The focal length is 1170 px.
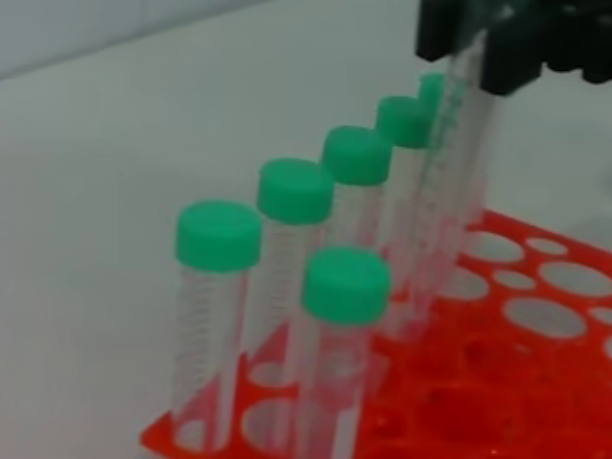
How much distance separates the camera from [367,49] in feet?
2.728

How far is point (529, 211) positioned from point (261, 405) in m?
0.311

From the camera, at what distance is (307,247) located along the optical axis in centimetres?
32.8

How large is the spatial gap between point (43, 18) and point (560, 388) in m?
0.447

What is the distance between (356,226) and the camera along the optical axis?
0.360m

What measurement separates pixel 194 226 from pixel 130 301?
7.91 inches

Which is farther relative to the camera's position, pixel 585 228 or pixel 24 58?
pixel 24 58

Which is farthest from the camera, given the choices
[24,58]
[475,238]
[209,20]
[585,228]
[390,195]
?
[209,20]

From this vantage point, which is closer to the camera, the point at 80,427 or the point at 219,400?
the point at 219,400

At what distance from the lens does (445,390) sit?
359 millimetres

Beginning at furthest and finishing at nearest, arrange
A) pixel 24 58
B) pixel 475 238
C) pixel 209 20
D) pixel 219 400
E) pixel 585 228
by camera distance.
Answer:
pixel 209 20 → pixel 24 58 → pixel 585 228 → pixel 475 238 → pixel 219 400

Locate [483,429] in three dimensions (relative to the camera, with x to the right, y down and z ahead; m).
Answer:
(0.052, 0.058, 0.348)

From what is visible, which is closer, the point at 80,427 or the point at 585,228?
the point at 80,427

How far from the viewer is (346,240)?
362mm

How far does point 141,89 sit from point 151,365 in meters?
0.292

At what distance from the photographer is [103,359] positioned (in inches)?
17.49

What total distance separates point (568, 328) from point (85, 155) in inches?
11.27

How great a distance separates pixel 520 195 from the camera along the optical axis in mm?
632

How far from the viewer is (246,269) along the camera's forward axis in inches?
11.59

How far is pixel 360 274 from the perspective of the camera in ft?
0.909

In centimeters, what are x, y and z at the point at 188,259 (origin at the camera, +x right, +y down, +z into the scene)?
(-2.9, 0.7, 29.2)

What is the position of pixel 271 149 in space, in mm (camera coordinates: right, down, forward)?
(-19, -44, 645)

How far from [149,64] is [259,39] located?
0.104 m
